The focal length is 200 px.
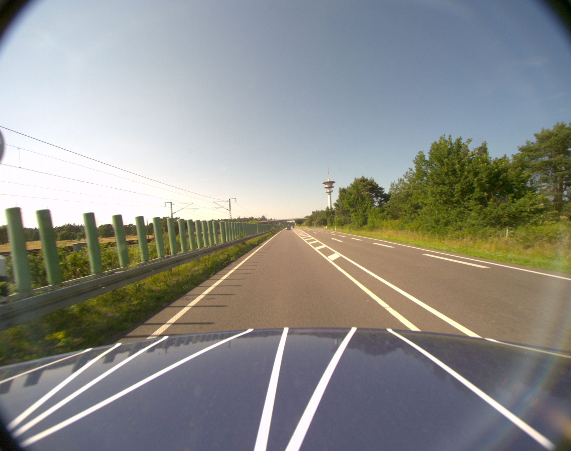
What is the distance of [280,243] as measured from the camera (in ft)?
61.5

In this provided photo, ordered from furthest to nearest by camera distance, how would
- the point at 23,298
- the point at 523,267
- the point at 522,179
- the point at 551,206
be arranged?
the point at 551,206 > the point at 522,179 > the point at 523,267 > the point at 23,298

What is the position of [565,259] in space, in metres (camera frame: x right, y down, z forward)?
(10.44, 1.18, 7.50)

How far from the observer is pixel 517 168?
38.8 ft

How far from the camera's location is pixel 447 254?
997cm

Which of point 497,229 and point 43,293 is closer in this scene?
point 43,293

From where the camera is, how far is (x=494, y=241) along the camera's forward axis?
35.1 ft

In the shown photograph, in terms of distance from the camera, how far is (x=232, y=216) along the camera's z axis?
4495 centimetres

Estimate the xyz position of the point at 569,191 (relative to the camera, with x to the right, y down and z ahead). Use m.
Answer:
(44.38, -5.60, 31.47)

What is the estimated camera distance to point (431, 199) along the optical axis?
641 inches

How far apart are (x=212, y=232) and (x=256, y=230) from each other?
13547 mm

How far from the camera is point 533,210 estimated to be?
35.5 ft

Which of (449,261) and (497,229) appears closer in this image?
(449,261)

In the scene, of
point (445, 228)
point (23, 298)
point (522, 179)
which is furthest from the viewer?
point (445, 228)

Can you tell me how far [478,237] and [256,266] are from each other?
13.2 meters

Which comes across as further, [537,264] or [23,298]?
[537,264]

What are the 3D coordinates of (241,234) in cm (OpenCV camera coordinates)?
(-358, 55, 1581)

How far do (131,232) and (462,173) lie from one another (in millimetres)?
18341

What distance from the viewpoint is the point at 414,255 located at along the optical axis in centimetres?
1032

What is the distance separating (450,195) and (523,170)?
3666mm

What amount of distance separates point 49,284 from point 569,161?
5616 centimetres

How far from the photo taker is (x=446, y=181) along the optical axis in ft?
47.0

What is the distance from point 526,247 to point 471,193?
6635 mm
